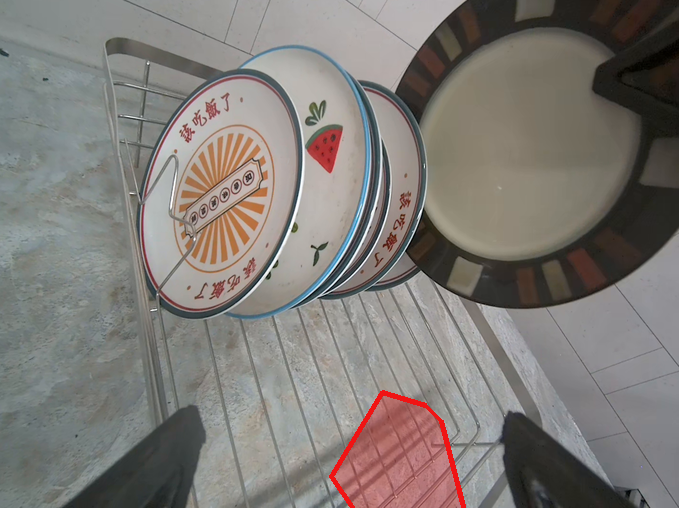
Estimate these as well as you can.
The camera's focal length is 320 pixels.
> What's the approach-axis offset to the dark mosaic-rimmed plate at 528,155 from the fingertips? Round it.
Approximately 18cm
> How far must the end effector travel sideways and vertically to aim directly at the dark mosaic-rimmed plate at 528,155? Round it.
Right 14cm; up 3cm
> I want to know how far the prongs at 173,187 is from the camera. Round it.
Approximately 28cm
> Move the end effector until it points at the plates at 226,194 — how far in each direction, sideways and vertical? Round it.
Left 9cm; up 1cm
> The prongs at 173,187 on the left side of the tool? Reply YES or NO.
YES
